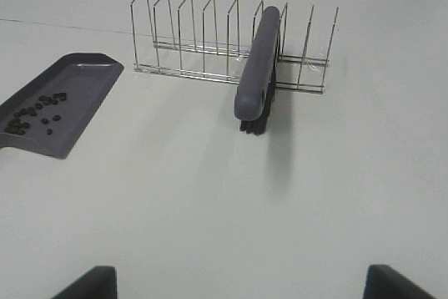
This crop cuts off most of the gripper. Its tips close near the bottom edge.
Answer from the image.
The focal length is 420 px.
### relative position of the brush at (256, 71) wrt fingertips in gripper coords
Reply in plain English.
In gripper coordinates, the offset from the fingertips to the brush at (256, 71) is 2.5cm right, 2.7cm up and 35.9cm forward.

